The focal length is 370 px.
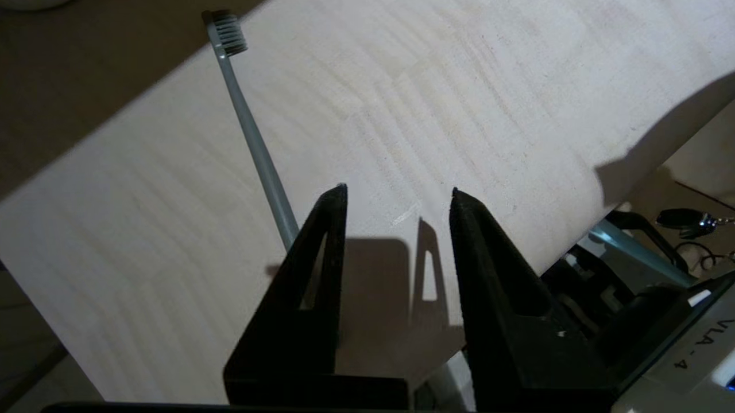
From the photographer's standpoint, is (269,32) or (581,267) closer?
(269,32)

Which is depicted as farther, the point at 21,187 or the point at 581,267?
the point at 581,267

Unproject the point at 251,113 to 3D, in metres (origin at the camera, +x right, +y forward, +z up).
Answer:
(-0.059, 0.190, 0.051)

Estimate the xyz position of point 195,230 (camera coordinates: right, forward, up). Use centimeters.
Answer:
(-8.5, 18.3, -0.9)

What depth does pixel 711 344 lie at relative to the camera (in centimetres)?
30.4

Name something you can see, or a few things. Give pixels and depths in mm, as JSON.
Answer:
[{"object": "toothbrush", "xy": [252, 132], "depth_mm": 189}]

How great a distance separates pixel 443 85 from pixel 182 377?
19.3 cm

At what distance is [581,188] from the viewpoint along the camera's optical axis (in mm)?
191

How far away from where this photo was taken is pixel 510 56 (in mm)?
196

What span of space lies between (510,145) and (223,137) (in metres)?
0.146

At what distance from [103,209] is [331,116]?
0.401 feet

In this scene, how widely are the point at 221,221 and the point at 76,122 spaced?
0.092 meters

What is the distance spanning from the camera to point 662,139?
195mm

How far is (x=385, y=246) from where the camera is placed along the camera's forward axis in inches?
7.24

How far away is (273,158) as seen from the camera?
0.616ft

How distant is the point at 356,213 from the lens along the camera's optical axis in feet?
0.608

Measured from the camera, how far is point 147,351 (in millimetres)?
176
